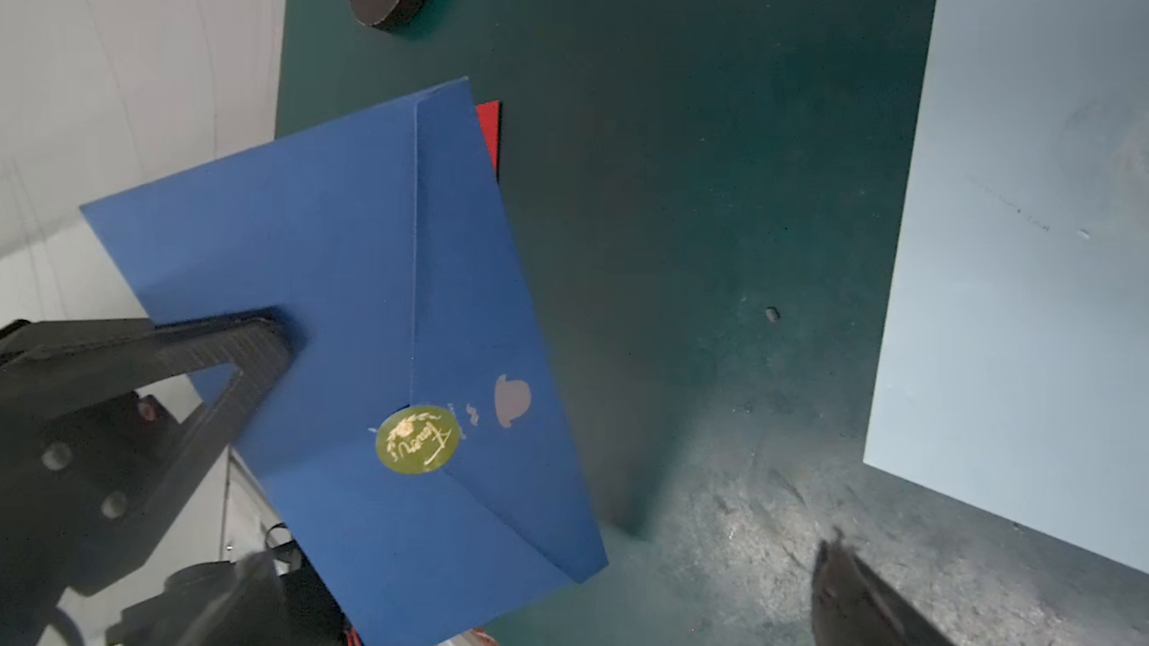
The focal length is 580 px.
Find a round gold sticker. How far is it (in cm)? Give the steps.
Position in the image: (416, 439)
Opposite edges: (376, 440), (461, 440)
Apparent size = 461 - 376 = 85 px
Real size ≈ 3.3 cm
Depth = focal length × real size / apparent size = 580 × 3.3 / 85 = 22.5 cm
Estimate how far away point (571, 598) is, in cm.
31.7
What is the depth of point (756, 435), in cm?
23.5
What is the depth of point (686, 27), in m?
0.263
